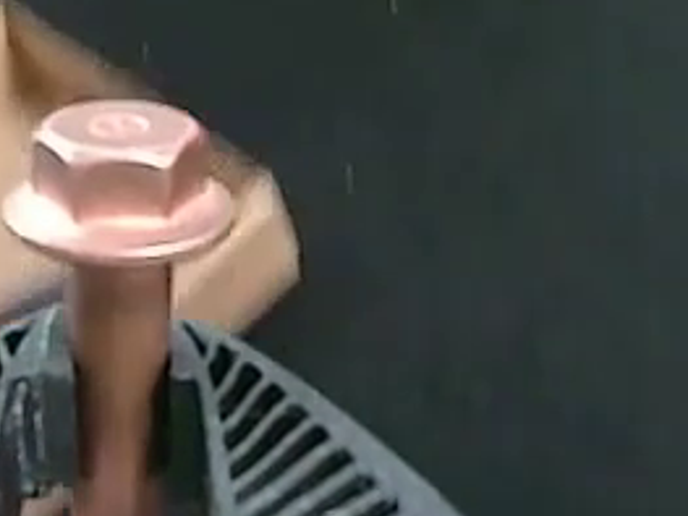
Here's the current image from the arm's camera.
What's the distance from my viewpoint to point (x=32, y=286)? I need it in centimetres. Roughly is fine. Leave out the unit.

43

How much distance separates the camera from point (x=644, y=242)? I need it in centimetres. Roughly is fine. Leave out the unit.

37

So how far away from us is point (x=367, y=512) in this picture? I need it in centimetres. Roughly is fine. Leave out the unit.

10

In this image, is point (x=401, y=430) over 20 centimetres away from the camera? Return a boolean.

true

